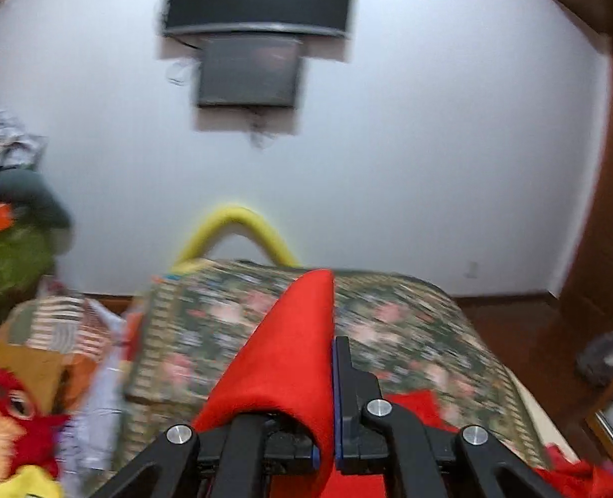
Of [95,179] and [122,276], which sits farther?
[122,276]

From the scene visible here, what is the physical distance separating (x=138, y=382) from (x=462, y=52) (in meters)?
1.540

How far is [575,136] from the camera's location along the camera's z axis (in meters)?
1.230

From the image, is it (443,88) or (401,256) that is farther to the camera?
(401,256)

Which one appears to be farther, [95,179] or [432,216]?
[432,216]

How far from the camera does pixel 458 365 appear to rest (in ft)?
1.550

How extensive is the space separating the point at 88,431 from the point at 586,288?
233.4 centimetres

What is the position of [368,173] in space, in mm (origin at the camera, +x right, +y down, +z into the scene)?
(252, -314, 1230)

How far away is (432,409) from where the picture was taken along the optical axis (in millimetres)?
382

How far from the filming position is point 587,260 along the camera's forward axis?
53.48 inches

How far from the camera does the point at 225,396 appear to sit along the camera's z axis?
0.245 ft

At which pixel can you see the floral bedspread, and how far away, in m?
(402, 327), 0.532 m

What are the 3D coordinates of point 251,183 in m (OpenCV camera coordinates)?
(-0.219, -0.258, 1.193)

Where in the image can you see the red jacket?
(298, 347)

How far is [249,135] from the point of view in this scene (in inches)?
43.71

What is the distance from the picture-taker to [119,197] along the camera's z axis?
112.5 centimetres

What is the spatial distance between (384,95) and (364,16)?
0.350 m

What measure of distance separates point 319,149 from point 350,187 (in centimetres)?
20.4

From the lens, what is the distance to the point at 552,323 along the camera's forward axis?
4.714 ft
